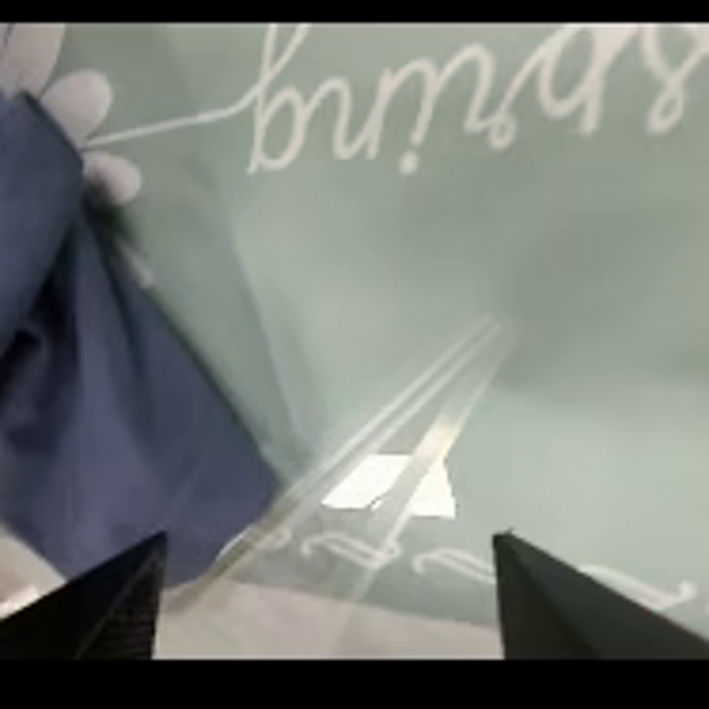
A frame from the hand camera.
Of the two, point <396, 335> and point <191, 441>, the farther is point <191, 441>.
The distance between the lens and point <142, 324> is 23.1 centimetres.
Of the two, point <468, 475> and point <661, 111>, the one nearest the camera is point <661, 111>.
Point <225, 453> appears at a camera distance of 23.5 centimetres.
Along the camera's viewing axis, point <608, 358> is 17.4 centimetres out.
